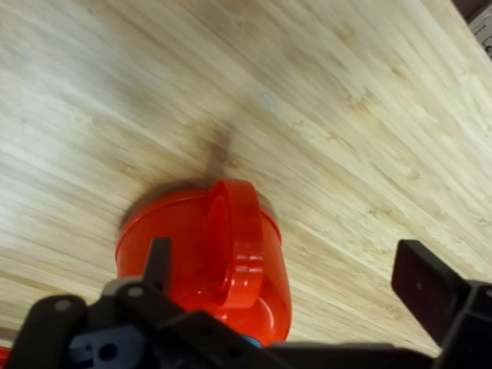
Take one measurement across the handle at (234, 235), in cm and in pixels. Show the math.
Physical size: about 6.1 cm
Edges: (230, 180), (240, 308)
Size in pixels = sqrt((240 - 230)^2 + (308 - 180)^2) = 128 px
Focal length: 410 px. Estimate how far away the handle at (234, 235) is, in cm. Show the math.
Distance from the camera = focal length * physical size / size in pixels = 410 * 6.1 / 128 = 19.5 cm
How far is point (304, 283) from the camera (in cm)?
34.3
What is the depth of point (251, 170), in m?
0.243
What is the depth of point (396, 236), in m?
0.307
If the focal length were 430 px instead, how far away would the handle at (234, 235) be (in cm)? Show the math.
Distance from the camera = focal length * physical size / size in pixels = 430 * 6.1 / 128 = 20.5 cm
